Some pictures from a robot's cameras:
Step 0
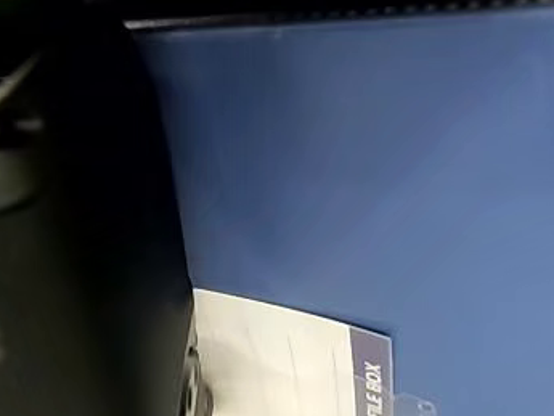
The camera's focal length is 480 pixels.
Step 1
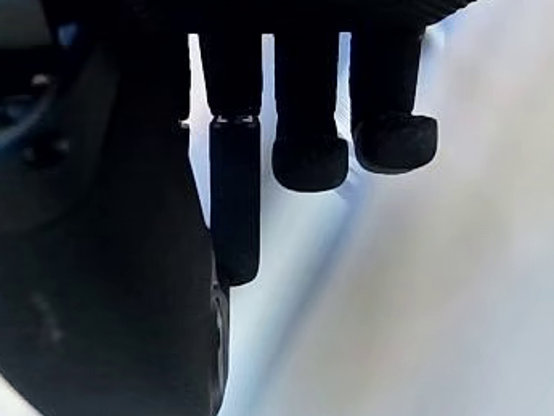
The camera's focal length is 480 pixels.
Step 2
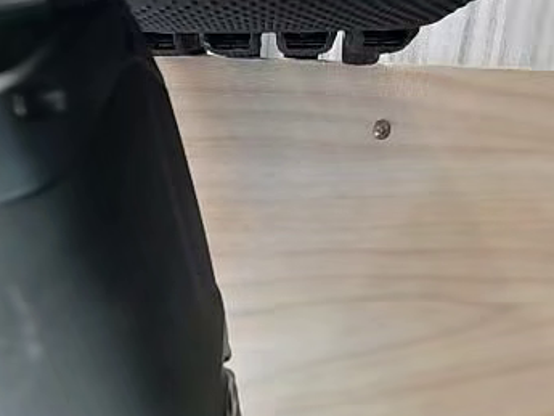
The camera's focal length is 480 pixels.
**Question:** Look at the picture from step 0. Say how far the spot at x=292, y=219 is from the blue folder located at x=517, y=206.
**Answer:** 0.031 m

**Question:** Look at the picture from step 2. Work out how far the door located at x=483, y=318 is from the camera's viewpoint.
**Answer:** 0.239 m

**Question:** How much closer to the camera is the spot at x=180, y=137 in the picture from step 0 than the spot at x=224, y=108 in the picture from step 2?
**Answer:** 0.110 m

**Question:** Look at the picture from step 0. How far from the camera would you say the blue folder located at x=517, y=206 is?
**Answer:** 0.063 m

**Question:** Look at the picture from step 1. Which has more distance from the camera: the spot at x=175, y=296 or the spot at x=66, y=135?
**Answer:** The spot at x=175, y=296

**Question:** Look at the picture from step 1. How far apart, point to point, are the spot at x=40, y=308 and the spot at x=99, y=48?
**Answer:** 0.031 m

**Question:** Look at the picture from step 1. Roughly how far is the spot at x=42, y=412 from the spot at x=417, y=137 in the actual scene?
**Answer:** 0.096 m

